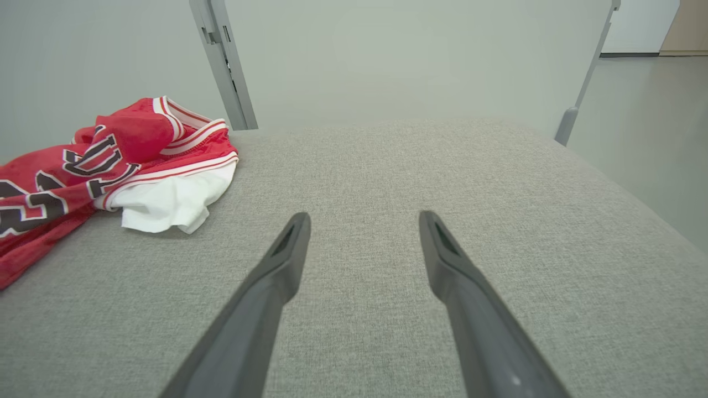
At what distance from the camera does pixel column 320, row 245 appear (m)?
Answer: 0.23 m
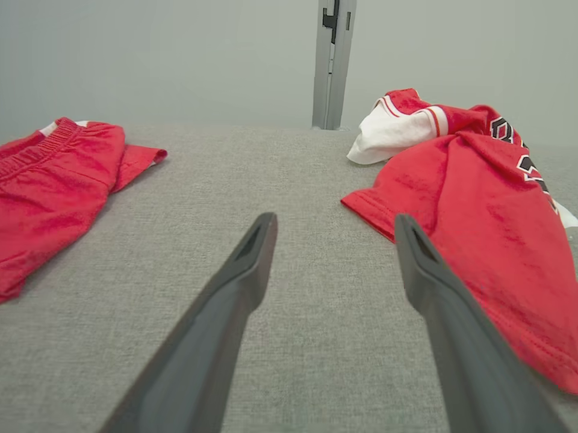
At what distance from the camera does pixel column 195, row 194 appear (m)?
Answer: 0.28 m
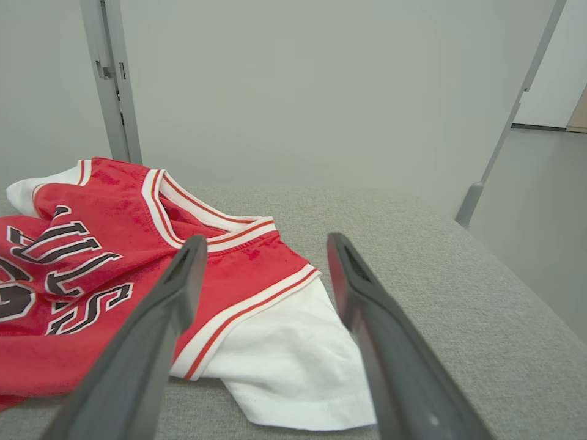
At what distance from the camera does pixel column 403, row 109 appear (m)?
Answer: 0.79 m
